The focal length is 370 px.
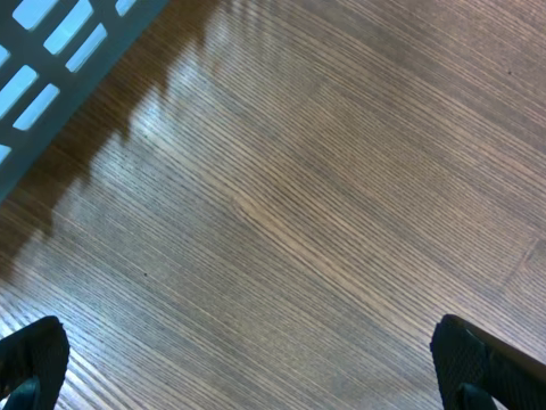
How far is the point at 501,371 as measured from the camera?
2.85 inches

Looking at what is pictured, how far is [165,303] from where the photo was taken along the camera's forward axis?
214 mm

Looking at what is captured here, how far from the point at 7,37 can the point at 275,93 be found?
0.14 m

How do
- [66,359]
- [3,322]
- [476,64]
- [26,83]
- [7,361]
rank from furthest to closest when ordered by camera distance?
[476,64], [3,322], [26,83], [66,359], [7,361]

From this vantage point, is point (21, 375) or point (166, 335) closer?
point (21, 375)

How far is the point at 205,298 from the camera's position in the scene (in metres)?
0.22

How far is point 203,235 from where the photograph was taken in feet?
0.72

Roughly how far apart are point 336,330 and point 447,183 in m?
0.11

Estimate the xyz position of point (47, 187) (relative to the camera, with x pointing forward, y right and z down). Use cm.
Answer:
(21.4, -13.6, -1.1)

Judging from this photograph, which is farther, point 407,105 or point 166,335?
point 407,105

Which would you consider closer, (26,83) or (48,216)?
(26,83)

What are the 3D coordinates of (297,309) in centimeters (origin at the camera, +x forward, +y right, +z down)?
(21.9, 1.4, 6.1)

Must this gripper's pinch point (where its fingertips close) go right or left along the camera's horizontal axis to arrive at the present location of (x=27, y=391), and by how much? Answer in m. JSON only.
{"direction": "left", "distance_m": 0.049}

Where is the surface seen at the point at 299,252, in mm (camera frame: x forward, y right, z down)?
(222, 16, 28)

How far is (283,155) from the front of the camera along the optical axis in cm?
22.6

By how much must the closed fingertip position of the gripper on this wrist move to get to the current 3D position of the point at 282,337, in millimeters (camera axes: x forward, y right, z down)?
(122, 12, 44)

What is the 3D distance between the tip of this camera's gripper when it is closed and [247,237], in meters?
0.13

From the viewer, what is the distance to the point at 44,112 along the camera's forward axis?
17.6 centimetres

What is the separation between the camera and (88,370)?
20.8cm

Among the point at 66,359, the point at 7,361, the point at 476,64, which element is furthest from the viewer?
the point at 476,64

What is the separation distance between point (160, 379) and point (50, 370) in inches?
5.52

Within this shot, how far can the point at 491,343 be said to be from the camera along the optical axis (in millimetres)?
78

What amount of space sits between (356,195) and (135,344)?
0.518 ft

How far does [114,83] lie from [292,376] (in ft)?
0.68

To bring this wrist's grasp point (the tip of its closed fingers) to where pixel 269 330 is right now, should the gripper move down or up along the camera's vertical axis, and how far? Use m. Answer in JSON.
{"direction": "down", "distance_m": 0.040}

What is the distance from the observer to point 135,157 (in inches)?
8.63

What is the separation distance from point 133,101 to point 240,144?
7.1cm
